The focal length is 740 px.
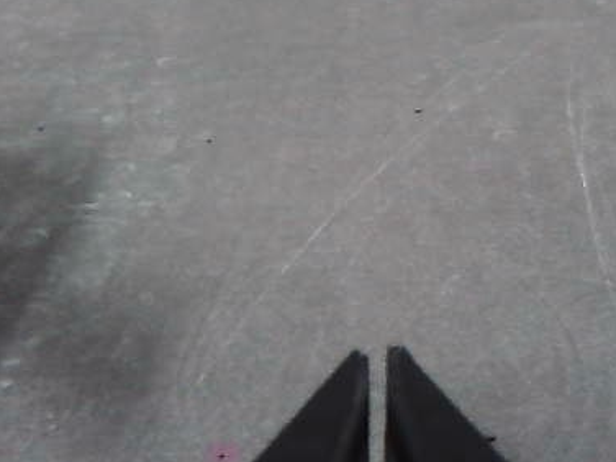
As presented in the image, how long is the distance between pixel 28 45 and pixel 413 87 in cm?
28.8

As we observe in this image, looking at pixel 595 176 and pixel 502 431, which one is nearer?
pixel 502 431

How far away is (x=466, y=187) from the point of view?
0.38 m

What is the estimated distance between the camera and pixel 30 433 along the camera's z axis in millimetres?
268

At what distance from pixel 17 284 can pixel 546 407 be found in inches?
8.87

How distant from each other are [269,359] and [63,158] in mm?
200

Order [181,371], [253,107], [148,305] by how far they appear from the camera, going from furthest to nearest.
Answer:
[253,107], [148,305], [181,371]

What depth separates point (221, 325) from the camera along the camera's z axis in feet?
1.00

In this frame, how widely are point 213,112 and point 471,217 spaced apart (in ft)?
0.60

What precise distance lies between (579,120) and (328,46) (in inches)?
7.68

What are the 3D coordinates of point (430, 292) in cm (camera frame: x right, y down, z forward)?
(5.2, 2.6, 31.3)

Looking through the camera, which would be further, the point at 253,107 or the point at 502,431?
the point at 253,107

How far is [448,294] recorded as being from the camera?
0.31 meters

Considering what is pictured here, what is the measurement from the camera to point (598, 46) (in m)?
0.51

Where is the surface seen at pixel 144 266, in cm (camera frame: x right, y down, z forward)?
(-7.2, 1.5, 33.8)

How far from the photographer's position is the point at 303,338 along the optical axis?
296 mm

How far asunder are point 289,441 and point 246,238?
261 millimetres

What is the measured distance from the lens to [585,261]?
0.32 meters

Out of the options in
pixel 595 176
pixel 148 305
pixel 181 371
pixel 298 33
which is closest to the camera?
pixel 181 371

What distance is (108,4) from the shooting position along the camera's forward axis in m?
0.62

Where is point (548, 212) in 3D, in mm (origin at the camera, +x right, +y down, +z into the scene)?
(118, -9, 354)

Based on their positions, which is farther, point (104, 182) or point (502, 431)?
point (104, 182)

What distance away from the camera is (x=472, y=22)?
0.56m
